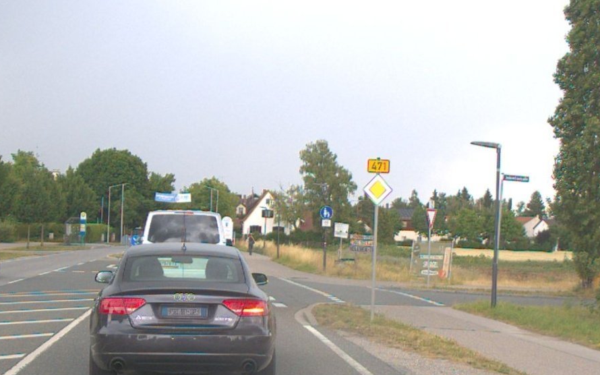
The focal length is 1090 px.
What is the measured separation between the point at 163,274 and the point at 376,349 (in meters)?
6.08

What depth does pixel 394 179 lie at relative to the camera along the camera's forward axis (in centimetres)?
2047

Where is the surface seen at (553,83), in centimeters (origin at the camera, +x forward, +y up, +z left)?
(4200, 372, -948)

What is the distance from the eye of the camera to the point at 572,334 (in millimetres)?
21059

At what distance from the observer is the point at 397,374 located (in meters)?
12.2

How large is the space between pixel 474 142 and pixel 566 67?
51.8ft

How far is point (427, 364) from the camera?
13.8 meters

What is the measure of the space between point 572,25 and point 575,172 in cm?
552

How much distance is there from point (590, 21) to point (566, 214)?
22.4 ft

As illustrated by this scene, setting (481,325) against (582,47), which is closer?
(481,325)

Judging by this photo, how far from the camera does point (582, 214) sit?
40.4 metres

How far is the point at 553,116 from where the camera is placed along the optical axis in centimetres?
4188

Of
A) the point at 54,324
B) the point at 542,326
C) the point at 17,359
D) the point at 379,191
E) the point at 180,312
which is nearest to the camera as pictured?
the point at 180,312

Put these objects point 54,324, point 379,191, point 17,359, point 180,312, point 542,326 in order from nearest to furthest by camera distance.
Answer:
point 180,312 → point 17,359 → point 54,324 → point 379,191 → point 542,326

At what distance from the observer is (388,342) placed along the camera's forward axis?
16.3 meters

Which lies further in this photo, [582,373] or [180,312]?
[582,373]

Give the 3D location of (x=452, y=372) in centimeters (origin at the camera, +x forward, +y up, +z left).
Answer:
(1315, -212, -183)

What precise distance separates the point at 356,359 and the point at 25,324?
6.87 meters

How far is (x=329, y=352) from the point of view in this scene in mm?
14353

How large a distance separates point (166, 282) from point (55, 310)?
39.1 feet

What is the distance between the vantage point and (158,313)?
9.27 metres

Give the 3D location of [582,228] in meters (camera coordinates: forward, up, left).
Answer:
(40.91, -1.47, -10.35)

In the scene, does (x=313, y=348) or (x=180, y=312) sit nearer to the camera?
(x=180, y=312)
